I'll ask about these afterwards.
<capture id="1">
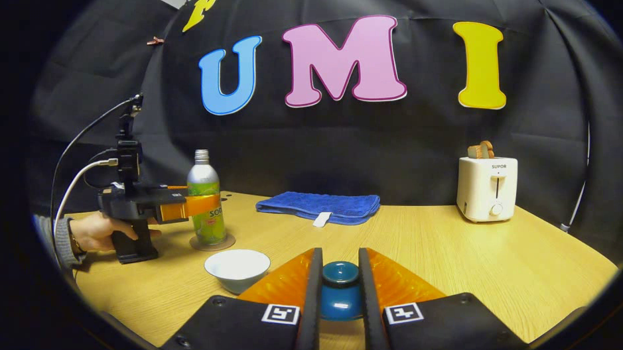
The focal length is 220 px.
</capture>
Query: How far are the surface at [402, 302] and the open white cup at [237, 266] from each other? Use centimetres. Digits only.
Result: 22.7
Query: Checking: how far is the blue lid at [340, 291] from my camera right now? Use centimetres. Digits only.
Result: 10.2
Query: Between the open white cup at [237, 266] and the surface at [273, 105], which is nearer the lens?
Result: open white cup at [237, 266]
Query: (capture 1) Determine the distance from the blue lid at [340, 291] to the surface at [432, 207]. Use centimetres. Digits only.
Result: 57.0
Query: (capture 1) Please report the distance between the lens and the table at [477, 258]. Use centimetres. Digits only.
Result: 23.0
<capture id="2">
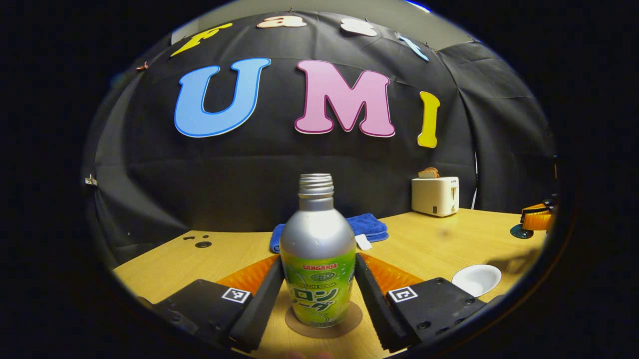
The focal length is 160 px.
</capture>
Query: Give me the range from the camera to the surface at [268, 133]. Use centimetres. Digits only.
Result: 10.9
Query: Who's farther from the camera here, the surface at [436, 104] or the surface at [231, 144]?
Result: surface at [436, 104]
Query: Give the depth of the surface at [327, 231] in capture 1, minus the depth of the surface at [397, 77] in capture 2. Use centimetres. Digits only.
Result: 35.3
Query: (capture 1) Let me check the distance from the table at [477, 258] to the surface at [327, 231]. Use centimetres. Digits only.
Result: 32.4
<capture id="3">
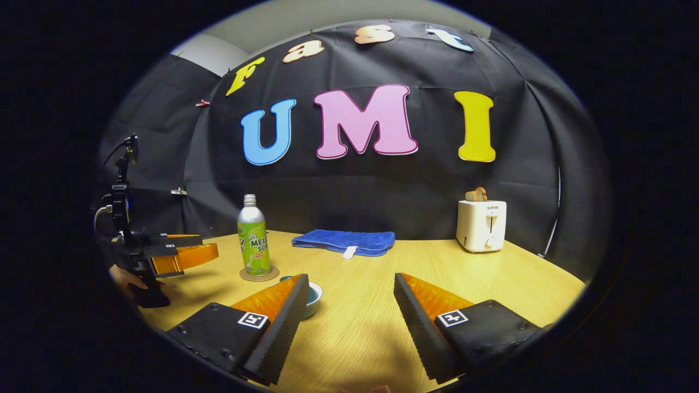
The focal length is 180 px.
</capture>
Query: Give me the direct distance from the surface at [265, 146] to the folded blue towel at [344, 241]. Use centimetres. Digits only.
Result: 61.6
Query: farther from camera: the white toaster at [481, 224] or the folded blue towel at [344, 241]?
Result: folded blue towel
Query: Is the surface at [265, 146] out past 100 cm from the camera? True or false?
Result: false
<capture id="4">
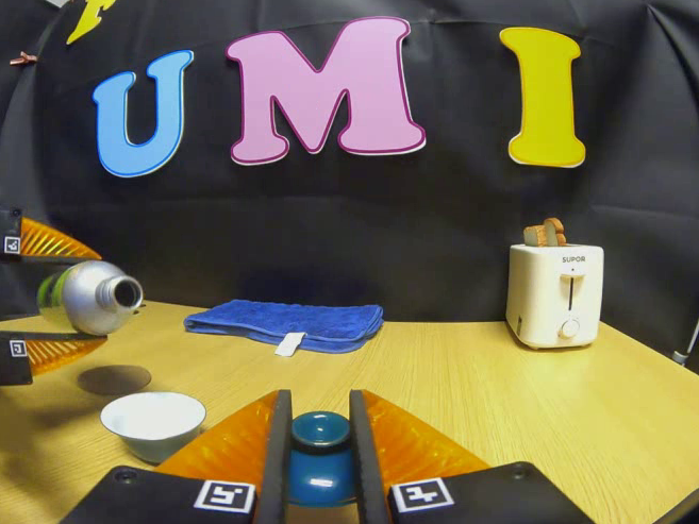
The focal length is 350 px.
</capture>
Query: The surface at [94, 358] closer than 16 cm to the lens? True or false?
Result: false
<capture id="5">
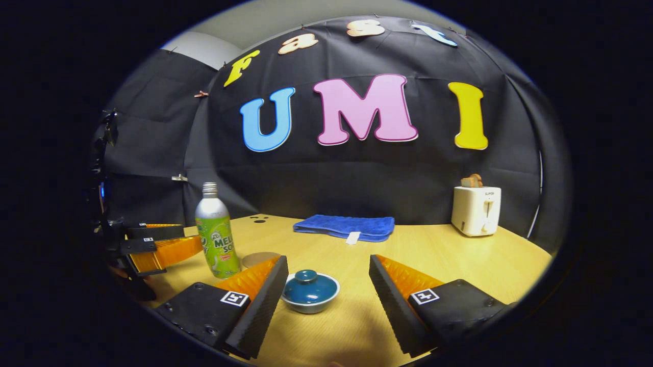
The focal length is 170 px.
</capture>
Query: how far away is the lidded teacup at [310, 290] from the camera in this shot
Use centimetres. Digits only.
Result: 15.5
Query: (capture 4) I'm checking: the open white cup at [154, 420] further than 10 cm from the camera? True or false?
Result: true
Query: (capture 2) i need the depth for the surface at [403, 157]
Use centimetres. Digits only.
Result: 14.3
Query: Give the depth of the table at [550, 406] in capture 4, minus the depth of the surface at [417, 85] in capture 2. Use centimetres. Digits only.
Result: 13.8
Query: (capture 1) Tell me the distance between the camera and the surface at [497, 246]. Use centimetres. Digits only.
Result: 23.8
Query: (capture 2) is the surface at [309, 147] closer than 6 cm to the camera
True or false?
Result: false
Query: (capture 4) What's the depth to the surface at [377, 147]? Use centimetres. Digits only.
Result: 57.3
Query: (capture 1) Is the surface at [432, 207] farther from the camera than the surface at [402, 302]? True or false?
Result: true
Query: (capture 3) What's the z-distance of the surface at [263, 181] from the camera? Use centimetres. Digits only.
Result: 78.2
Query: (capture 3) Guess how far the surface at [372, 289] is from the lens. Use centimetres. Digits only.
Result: 29.6
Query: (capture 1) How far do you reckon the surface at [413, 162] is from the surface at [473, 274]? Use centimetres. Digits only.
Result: 42.4
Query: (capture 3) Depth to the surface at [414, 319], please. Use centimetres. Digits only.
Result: 7.6
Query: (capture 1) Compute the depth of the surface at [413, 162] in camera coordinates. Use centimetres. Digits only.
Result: 56.2
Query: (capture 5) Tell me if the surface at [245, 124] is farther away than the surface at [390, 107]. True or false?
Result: true
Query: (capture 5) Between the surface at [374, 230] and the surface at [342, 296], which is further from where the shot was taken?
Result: surface at [374, 230]
